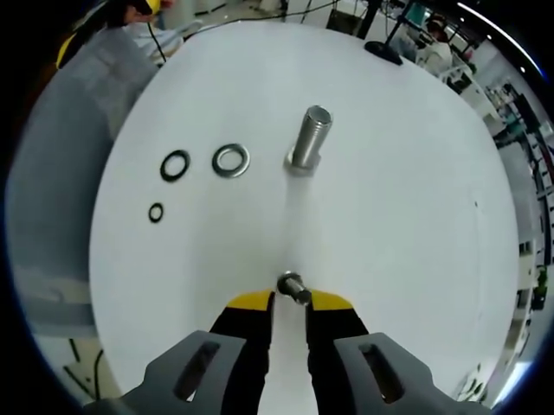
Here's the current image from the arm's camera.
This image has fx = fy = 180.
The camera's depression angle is 74 deg.
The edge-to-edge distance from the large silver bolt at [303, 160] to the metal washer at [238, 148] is 3.2 cm.
